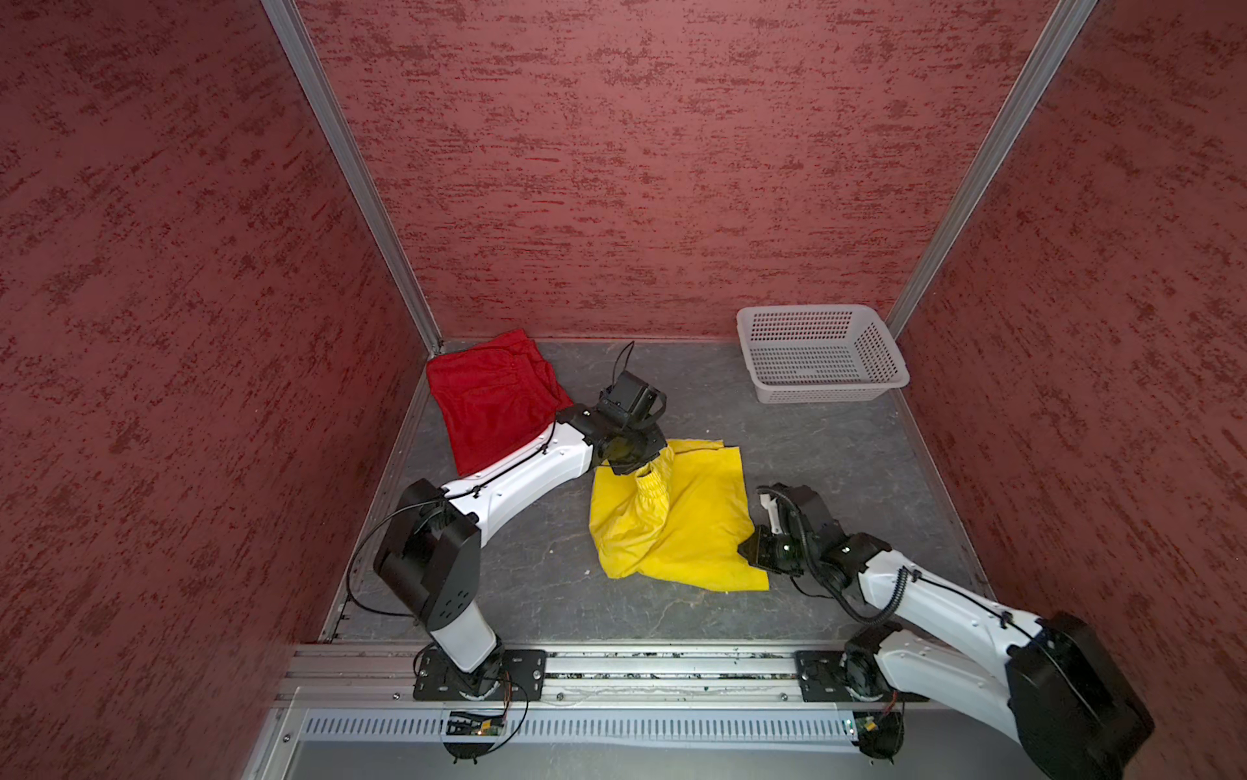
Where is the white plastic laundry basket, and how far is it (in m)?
(847, 353), 1.212 m
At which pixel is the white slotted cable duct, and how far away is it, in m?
(522, 730), 0.712 m
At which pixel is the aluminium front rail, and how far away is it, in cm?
(319, 675), 76.2 cm
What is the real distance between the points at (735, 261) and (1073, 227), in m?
0.577
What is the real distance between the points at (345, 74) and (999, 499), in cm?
138.3
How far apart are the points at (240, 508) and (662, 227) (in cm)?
86.7
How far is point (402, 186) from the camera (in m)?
0.946
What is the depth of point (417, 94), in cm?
82.0
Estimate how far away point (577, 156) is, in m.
0.894
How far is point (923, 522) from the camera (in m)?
0.933
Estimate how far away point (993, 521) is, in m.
0.895
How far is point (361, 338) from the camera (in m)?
0.951
